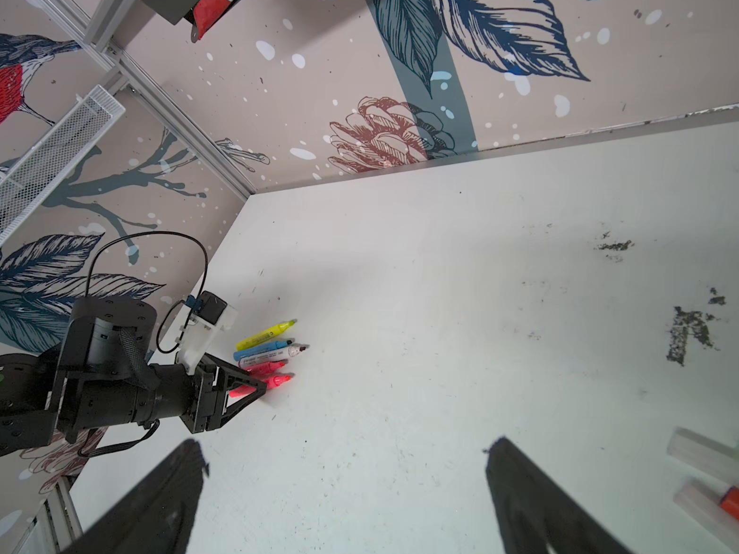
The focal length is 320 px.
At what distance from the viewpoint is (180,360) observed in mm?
378

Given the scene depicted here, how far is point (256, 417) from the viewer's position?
443mm

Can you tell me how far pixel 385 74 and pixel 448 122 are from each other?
0.390 ft

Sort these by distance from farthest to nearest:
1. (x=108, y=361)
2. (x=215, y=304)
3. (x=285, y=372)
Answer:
(x=285, y=372) → (x=215, y=304) → (x=108, y=361)

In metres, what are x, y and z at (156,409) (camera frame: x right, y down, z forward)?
(-0.232, 0.135, 0.331)

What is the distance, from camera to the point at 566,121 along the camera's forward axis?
17.16 inches

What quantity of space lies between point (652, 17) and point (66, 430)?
67.9cm

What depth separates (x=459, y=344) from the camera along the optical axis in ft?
1.166

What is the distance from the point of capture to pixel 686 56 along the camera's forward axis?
0.346m

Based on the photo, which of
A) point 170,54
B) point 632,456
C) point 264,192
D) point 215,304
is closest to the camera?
point 632,456

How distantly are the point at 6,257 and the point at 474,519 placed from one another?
824mm

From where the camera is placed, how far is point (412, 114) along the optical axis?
1.694 ft

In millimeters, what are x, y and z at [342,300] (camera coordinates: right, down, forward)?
(-42, 32, 474)

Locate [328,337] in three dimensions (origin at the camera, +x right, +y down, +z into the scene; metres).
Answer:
(-0.060, 0.080, 0.453)

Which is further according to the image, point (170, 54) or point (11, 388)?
point (170, 54)

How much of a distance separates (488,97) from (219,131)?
60.0 cm

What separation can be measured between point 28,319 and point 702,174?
3.311 feet

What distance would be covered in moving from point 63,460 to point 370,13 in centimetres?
95.2

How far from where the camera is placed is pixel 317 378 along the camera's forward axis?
1.395 feet

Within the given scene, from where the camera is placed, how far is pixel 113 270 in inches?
26.12

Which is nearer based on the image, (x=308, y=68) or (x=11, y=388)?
(x=11, y=388)

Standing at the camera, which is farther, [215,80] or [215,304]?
[215,80]

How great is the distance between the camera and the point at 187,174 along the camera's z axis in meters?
0.768
